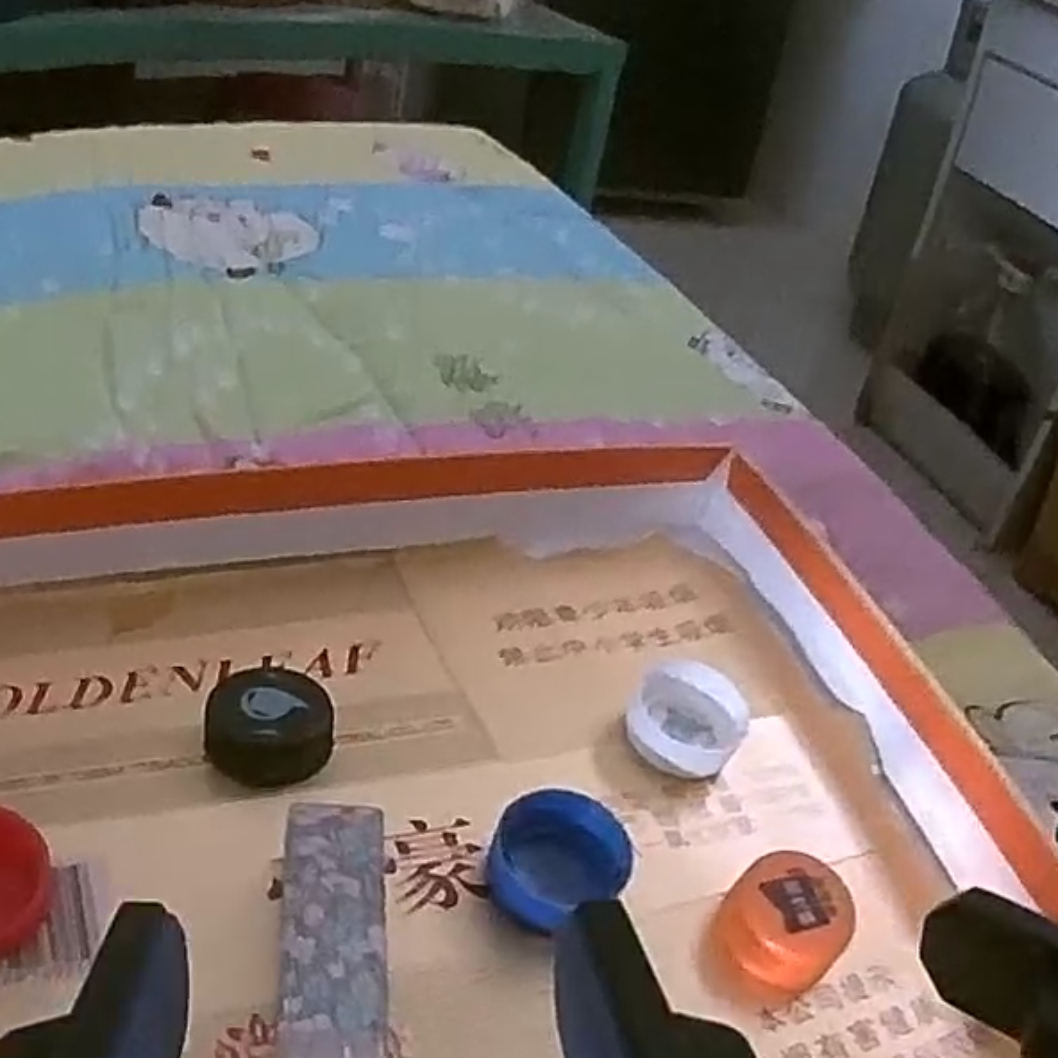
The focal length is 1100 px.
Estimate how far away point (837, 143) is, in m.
1.999
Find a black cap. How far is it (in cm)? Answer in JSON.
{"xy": [268, 735], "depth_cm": 23.9}
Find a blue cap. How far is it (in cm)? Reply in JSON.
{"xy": [563, 856], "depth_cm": 23.3}
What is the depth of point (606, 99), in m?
0.991
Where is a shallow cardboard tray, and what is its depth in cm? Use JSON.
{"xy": [721, 604], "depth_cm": 31.4}
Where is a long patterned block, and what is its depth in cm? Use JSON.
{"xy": [336, 1008], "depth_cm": 18.7}
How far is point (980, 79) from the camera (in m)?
1.148
